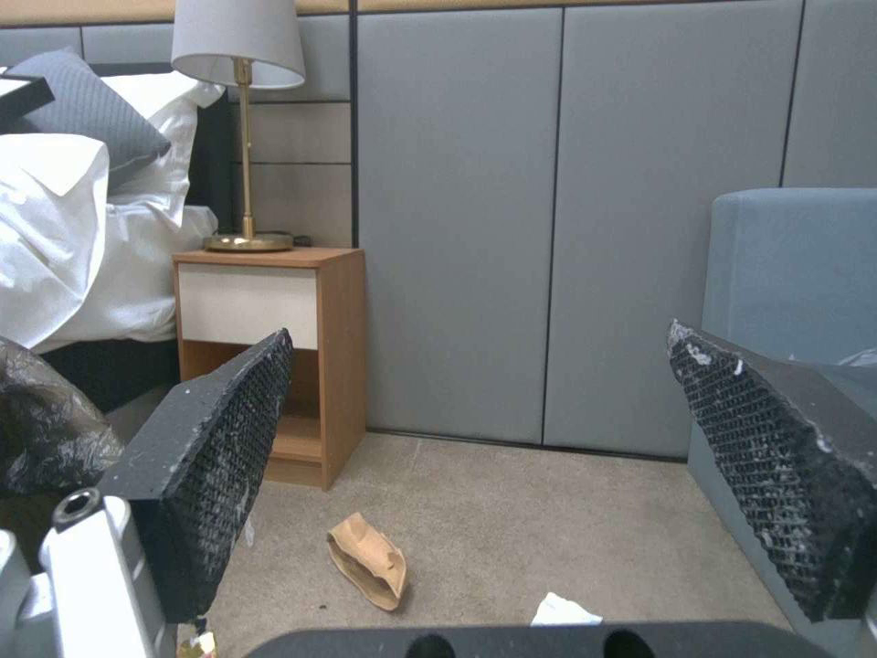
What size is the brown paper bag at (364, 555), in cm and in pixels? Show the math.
Actual span: about 17.0 cm
Opposite edges: (336, 526), (402, 593)
Span in pixels = sqrt((402 - 336)^2 + (593 - 526)^2) = 94 px
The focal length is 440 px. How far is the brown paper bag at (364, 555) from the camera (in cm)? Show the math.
Distance = focal length * actual span / span in pixels = 440 * 17.0 / 94 = 79.6 cm
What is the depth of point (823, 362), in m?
0.91
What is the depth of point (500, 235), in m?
1.18
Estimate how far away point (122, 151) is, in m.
0.97
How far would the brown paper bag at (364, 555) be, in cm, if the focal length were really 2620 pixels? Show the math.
Distance = focal length * actual span / span in pixels = 2620 * 17.0 / 94 = 473.8 cm
